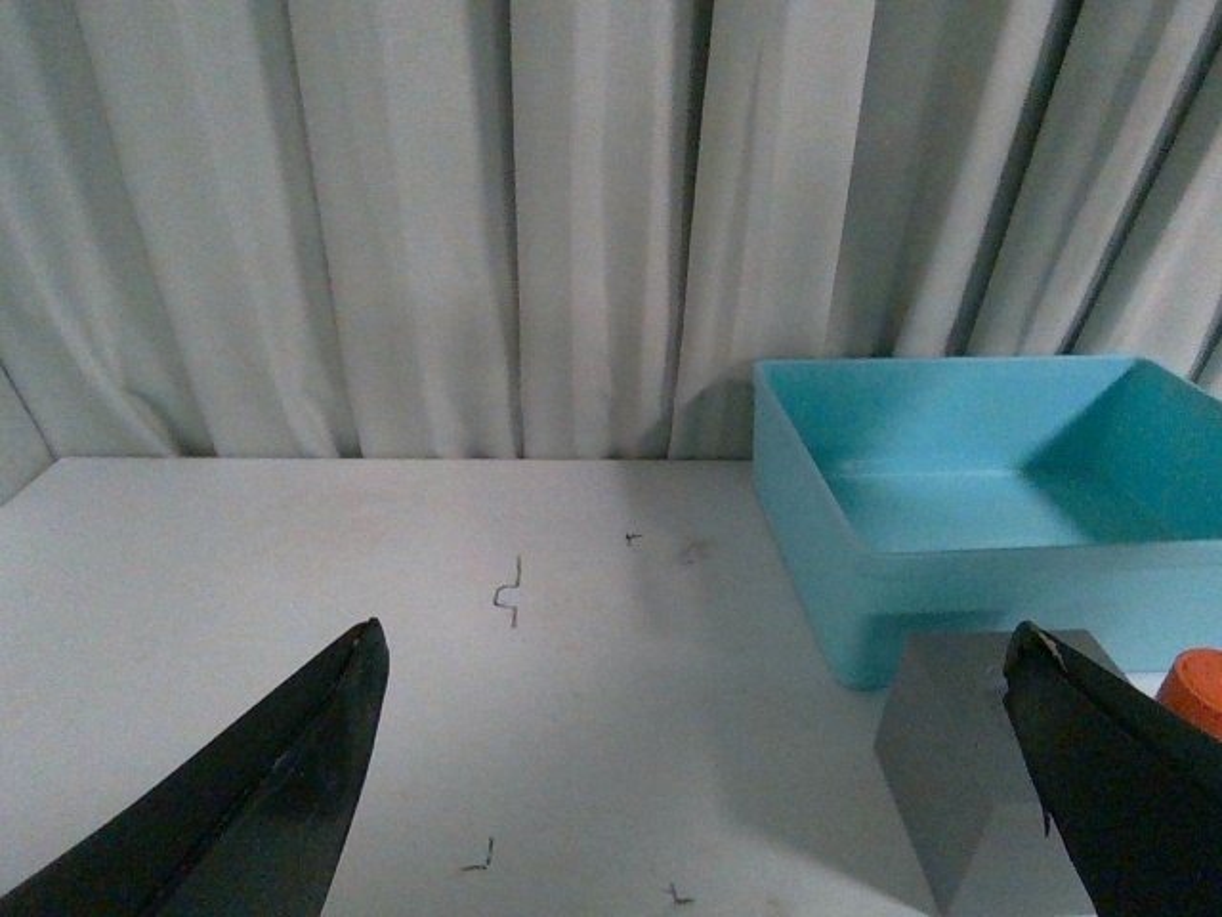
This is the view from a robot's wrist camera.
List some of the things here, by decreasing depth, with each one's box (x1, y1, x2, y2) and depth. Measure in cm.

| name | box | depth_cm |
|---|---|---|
| teal plastic bin | [754, 357, 1222, 688] | 59.6 |
| white curtain | [0, 0, 1222, 499] | 51.9 |
| orange cap bottle | [1157, 648, 1222, 741] | 33.1 |

